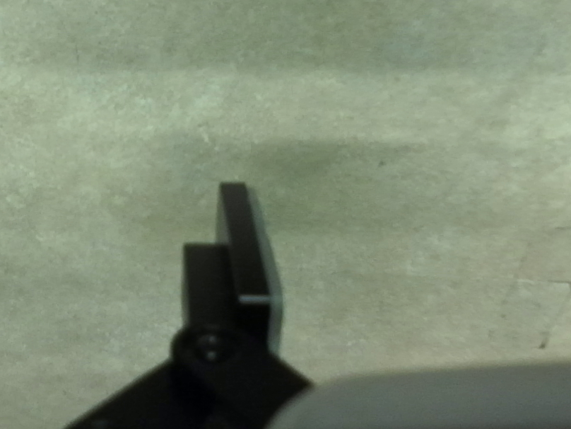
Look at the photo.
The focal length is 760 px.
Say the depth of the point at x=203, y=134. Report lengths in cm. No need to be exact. Looks like 27 cm.
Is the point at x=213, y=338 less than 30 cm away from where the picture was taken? Yes
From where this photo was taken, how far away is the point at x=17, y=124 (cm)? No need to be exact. Depth: 25 cm.
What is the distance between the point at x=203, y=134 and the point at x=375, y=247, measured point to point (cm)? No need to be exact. Best guess: 9 cm.
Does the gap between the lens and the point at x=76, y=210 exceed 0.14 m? Yes
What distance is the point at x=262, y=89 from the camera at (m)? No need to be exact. It's about 0.26 m away.
